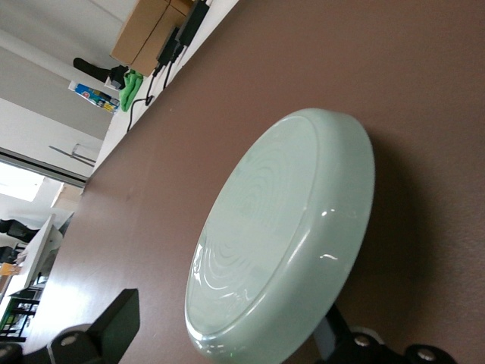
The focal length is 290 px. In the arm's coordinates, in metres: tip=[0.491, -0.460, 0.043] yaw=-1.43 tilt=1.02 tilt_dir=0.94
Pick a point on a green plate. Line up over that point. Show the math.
Green plate: pixel (280, 243)
Going straight down, the gripper lands at: (226, 296)
Offset right in the image ≈ 0.053 m
Offset up in the image ≈ 0.015 m
Image right, in the arm's axes = (cos(yaw), sin(yaw)) = (cos(-1.43), sin(-1.43)) = (0.140, -0.990)
Image up, in the arm's axes = (-sin(yaw), cos(yaw)) = (0.990, 0.140)
Move = offset right × image right + offset up × image up = 0.053 × (0.140, -0.990) + 0.015 × (0.990, 0.140) = (0.022, -0.050) m
Target = tip + move = (0.491, -0.460) + (0.022, -0.050) = (0.513, -0.510) m
Length of the move = √(0.022² + (-0.050)²) = 0.055 m
Lined up before the move (within 0.02 m)? 0.055 ≥ 0.02, so no
